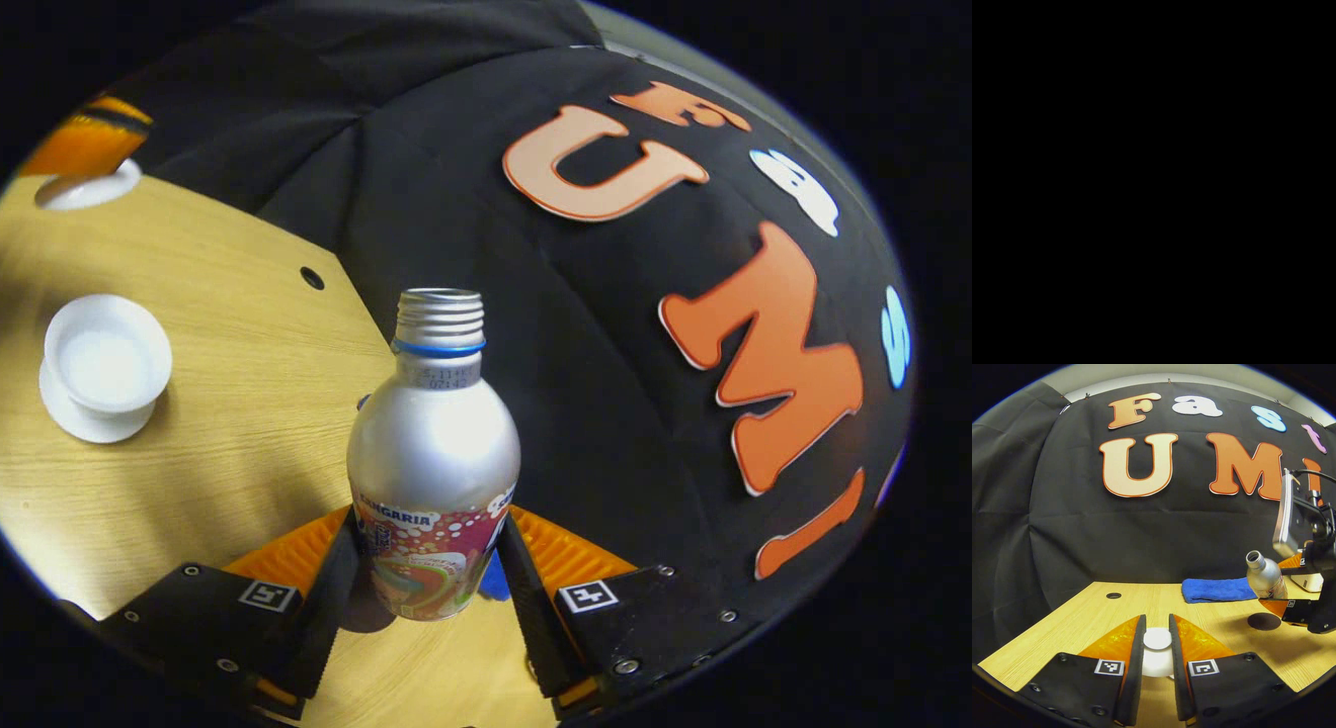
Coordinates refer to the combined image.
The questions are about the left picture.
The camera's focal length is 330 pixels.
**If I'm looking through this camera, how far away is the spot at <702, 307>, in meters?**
Approximately 0.31 m.

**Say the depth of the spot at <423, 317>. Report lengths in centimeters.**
Approximately 8 cm.

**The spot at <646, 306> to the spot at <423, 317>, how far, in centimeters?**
Approximately 33 cm.

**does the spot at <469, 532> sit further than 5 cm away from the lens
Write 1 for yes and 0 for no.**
1

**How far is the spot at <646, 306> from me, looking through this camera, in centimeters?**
Approximately 34 cm.

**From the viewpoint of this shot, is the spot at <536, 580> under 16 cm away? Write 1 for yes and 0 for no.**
1

